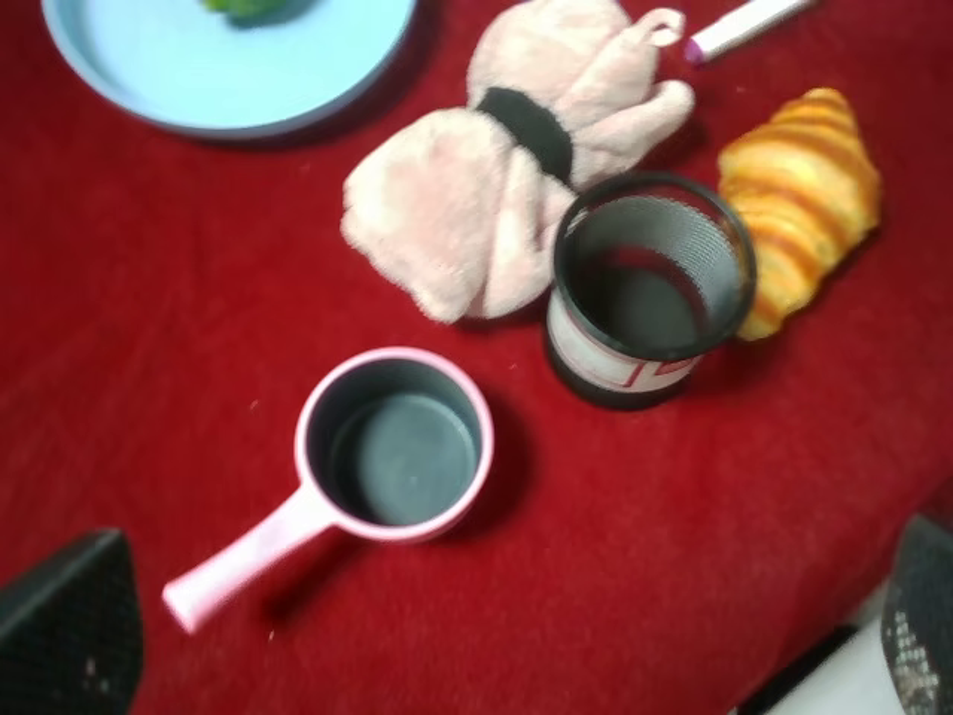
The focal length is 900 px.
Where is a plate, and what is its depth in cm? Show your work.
Position in the image: (179, 75)
Edges: (75, 72), (396, 72)
Size in pixels = 396 - 75 = 321 px
Physical size ≈ 17.3 cm
Depth = focal length · physical size / size in pixels = 900 · 17.3 / 321 = 48.5 cm
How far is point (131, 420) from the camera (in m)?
0.460
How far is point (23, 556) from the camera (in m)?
0.437
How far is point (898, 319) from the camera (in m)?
0.490
